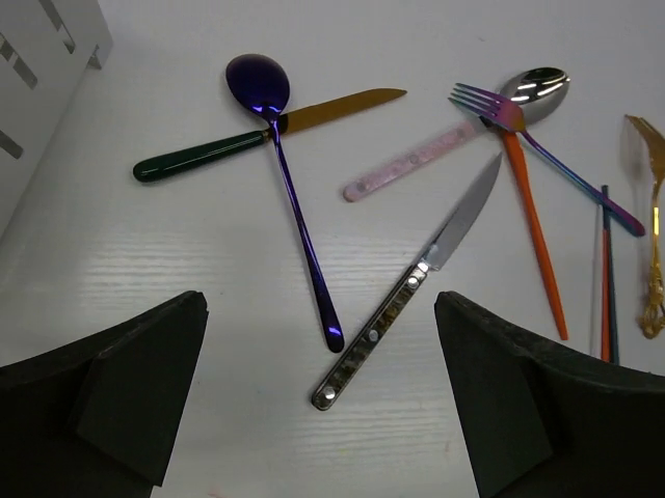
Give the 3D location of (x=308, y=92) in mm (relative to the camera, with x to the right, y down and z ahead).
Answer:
(-19, -112, 281)

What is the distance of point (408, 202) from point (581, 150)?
0.174m

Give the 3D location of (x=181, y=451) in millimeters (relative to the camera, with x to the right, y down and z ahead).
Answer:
(-88, 112, 229)

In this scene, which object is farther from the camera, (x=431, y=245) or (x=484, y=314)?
(x=431, y=245)

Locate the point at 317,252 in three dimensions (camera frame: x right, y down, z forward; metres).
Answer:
(-0.012, -0.001, 0.267)

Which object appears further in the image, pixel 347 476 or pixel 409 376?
pixel 409 376

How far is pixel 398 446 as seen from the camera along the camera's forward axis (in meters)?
0.265

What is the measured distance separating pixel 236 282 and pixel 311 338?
0.059 meters

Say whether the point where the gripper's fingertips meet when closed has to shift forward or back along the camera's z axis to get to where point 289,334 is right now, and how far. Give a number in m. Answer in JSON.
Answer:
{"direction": "forward", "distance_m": 0.105}

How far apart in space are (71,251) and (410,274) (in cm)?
20.8

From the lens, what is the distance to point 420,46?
31.2cm

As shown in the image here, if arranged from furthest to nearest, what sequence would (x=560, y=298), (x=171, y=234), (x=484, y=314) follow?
(x=560, y=298) → (x=171, y=234) → (x=484, y=314)

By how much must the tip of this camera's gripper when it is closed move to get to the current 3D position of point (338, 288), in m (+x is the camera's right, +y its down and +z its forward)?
(0.008, 0.006, 0.118)

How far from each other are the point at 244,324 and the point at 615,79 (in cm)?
39.0

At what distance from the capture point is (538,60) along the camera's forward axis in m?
0.344

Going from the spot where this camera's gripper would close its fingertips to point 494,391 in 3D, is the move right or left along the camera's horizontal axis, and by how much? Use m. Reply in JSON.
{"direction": "right", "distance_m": 0.043}

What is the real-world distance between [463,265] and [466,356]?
0.191m

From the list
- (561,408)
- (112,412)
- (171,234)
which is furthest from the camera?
(171,234)

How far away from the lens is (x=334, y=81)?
28.7 centimetres

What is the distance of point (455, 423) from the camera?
278 mm

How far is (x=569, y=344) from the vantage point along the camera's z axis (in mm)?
313

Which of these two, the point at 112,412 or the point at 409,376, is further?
the point at 409,376

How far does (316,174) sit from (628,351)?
0.290 metres

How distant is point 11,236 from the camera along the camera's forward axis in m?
0.219

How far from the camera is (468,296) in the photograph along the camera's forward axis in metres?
0.295

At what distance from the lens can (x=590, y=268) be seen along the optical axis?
0.329 m

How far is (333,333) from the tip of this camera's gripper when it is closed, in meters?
0.115
